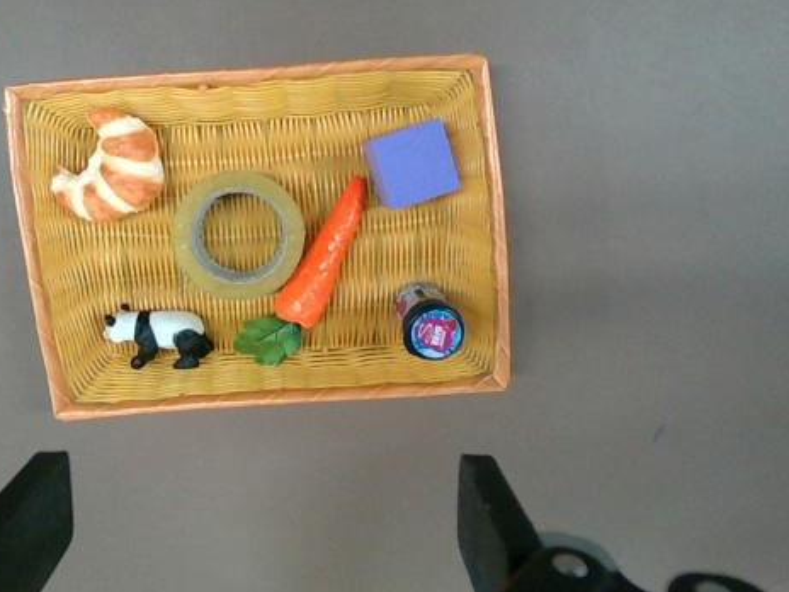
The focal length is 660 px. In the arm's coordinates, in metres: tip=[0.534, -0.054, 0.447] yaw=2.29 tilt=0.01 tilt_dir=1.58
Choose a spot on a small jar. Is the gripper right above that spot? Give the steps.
Small jar: at (431, 322)
Spot straight below the gripper: (290, 273)
Gap right in the image: about 0.112 m
Gap up in the image: about -0.036 m
Image right, in the arm's axes = (cos(yaw), sin(yaw)) = (cos(2.29), sin(2.29)) = (-0.659, 0.752)
Image up, in the arm's axes = (-sin(yaw), cos(yaw)) = (-0.752, -0.659)
Move = gap right * image right + gap up * image up = 0.112 * (-0.659, 0.752) + (-0.036) * (-0.752, -0.659) = (-0.047, 0.108) m
Target = tip + move = (0.534, -0.054) + (-0.047, 0.108) = (0.487, 0.054) m
Distance to move = sqrt((-0.047)^2 + 0.108^2) = 0.118 m
Lined up (within 0.02 m)? 0.118 >= 0.02, so no
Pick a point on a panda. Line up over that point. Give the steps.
Panda: at (155, 330)
Spot straight below the gripper: (290, 273)
Gap right in the image: about -0.121 m
Gap up in the image: about -0.051 m
Image right, in the arm's axes = (cos(yaw), sin(yaw)) = (cos(2.29), sin(2.29)) = (-0.659, 0.752)
Image up, in the arm's axes = (-sin(yaw), cos(yaw)) = (-0.752, -0.659)
Move = gap right * image right + gap up * image up = -0.121 * (-0.659, 0.752) + (-0.051) * (-0.752, -0.659) = (0.118, -0.057) m
Target = tip + move = (0.534, -0.054) + (0.118, -0.057) = (0.652, -0.111) m
Distance to move = sqrt(0.118^2 + (-0.057)^2) = 0.131 m
Lined up before the move (within 0.02 m)? 0.131 >= 0.02, so no
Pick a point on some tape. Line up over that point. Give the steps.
Tape: at (216, 279)
Spot straight below the gripper: (290, 273)
Gap right in the image: about -0.064 m
Gap up in the image: about -0.005 m
Image right, in the arm's axes = (cos(yaw), sin(yaw)) = (cos(2.29), sin(2.29)) = (-0.659, 0.752)
Image up, in the arm's axes = (-sin(yaw), cos(yaw)) = (-0.752, -0.659)
Move = gap right * image right + gap up * image up = -0.064 * (-0.659, 0.752) + (-0.005) * (-0.752, -0.659) = (0.046, -0.045) m
Target = tip + move = (0.534, -0.054) + (0.046, -0.045) = (0.580, -0.099) m
Distance to move = sqrt(0.046^2 + (-0.045)^2) = 0.064 m
Lined up before the move (within 0.02 m)? 0.064 >= 0.02, so no
